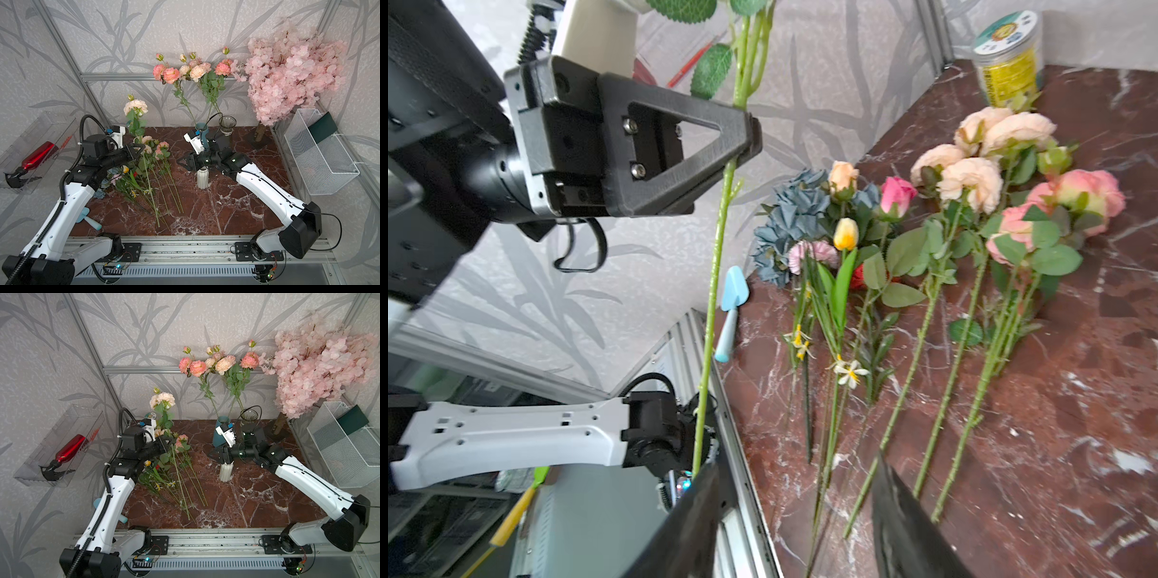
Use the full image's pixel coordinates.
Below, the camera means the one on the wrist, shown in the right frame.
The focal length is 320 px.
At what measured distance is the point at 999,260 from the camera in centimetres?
37.6

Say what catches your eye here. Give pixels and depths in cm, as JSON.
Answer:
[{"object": "blue trowel", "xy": [731, 305], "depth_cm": 66.4}, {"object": "jar", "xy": [1007, 60], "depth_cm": 43.1}]

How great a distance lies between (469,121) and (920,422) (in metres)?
0.437

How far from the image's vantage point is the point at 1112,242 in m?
0.318

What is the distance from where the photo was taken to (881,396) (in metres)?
0.394

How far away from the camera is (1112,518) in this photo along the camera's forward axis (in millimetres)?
234

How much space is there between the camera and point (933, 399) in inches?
14.04

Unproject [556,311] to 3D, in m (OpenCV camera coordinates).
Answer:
(-0.418, 0.040, 0.658)

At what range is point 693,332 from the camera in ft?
2.331

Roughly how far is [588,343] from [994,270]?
29.57 inches

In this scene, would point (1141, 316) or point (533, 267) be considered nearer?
point (1141, 316)

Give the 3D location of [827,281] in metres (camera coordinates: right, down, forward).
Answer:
(0.079, -0.010, 0.463)

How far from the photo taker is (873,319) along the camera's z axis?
1.455 ft

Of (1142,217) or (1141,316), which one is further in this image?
(1142,217)

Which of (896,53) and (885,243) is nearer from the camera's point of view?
(885,243)

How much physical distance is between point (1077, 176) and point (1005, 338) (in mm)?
169

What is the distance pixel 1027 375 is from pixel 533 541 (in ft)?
3.042

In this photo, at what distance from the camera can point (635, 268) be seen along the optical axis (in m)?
0.670
